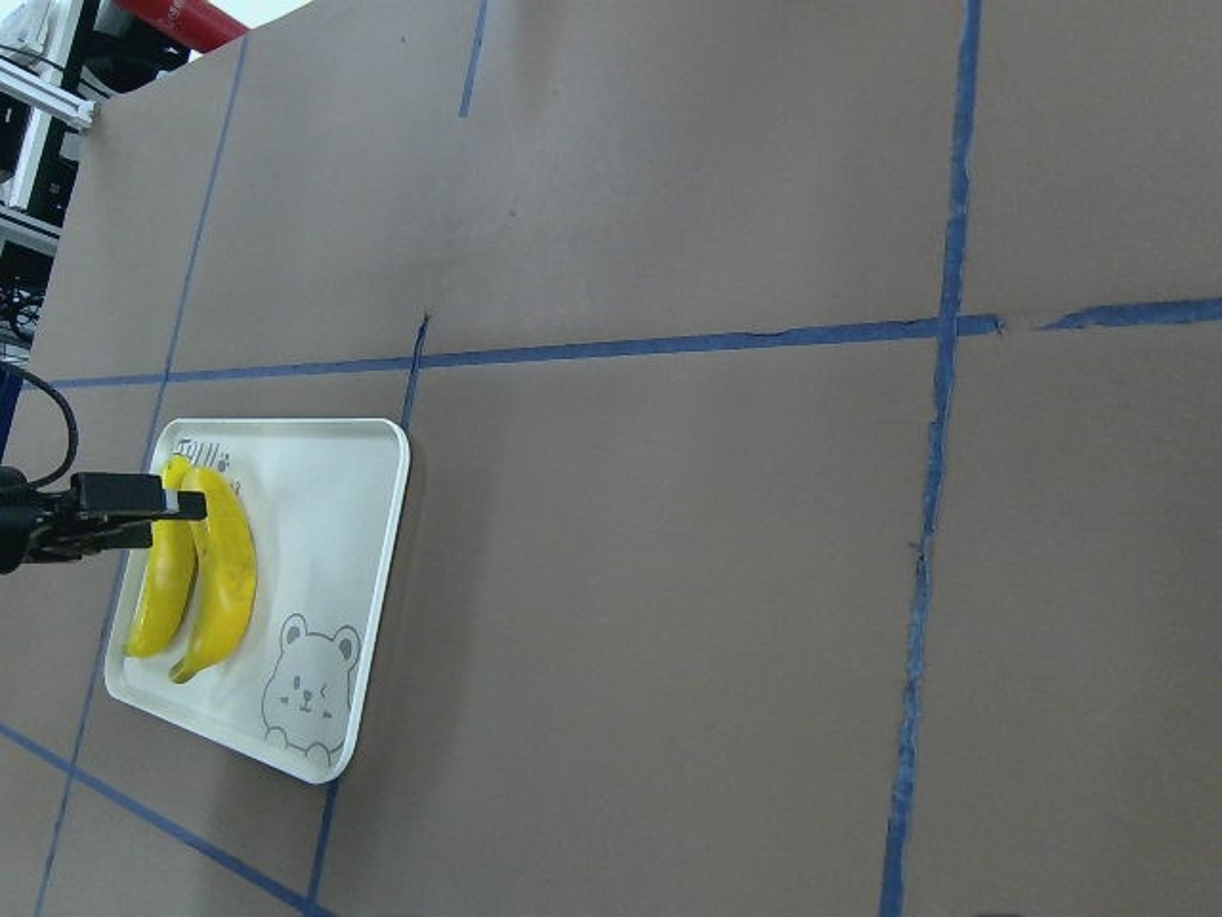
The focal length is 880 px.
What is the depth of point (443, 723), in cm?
57.8
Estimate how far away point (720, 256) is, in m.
0.53
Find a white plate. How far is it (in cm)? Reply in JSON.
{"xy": [319, 486], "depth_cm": 71.4}
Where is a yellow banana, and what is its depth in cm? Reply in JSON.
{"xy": [222, 535], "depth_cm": 73.8}
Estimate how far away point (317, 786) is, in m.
0.64
